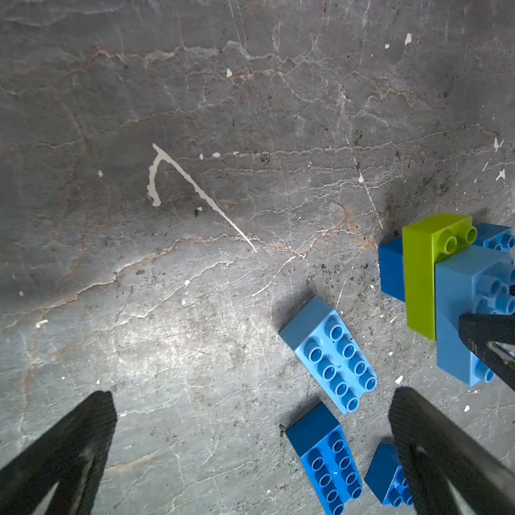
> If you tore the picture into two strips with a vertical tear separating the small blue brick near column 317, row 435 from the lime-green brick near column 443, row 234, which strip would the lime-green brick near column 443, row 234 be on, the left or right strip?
right
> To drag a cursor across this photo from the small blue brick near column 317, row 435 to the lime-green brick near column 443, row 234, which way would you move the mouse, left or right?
right
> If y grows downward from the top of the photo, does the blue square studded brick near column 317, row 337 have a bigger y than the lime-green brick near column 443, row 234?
yes
